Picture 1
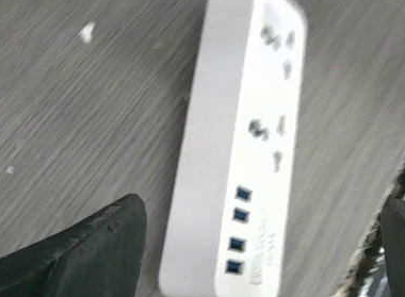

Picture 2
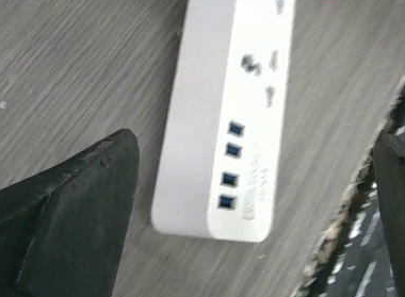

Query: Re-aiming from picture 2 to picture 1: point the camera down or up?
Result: up
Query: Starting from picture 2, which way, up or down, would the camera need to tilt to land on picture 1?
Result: up
